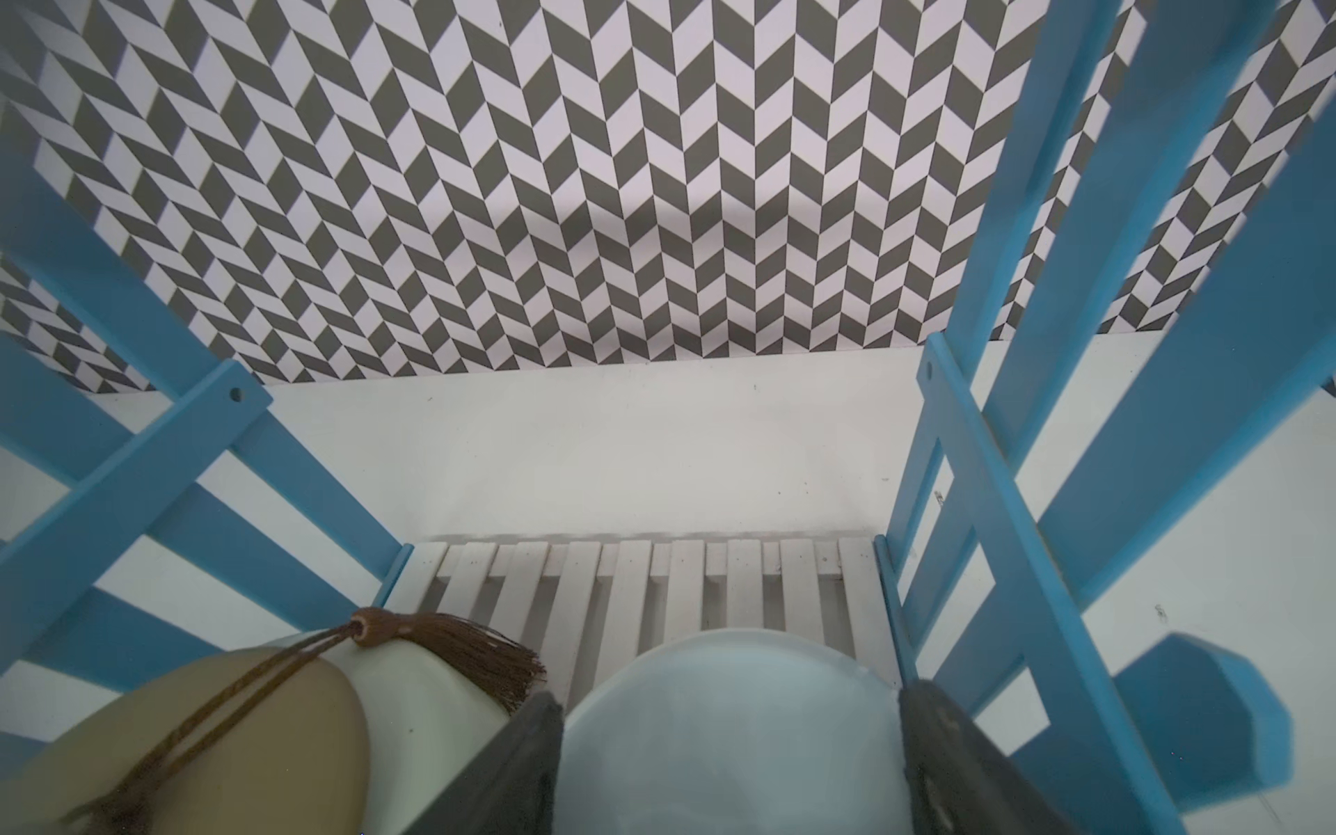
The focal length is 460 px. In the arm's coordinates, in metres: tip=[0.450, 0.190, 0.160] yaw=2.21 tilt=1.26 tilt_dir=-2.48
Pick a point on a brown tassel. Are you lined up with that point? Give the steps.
Brown tassel: pixel (489, 659)
Where the gripper would land, going straight down: (728, 734)
Error right in the picture ≈ -0.084 m
Error up in the picture ≈ 0.033 m
Picture right, in the arm's axes = (cos(yaw), sin(yaw)) = (cos(2.21), sin(2.21)) = (-0.597, 0.803)
Picture up, in the arm's axes = (-sin(yaw), cos(yaw)) = (-0.803, -0.597)
Move = error right × picture right + error up × picture up = -0.084 × (-0.597, 0.803) + 0.033 × (-0.803, -0.597) = (0.024, -0.087) m
Goal = tip + move = (0.450, 0.190) + (0.024, -0.087) = (0.474, 0.103) m
Distance to move = √(0.024² + (-0.087)²) = 0.090 m
Lined up (within 0.02 m)? 0.090 ≥ 0.02, so no
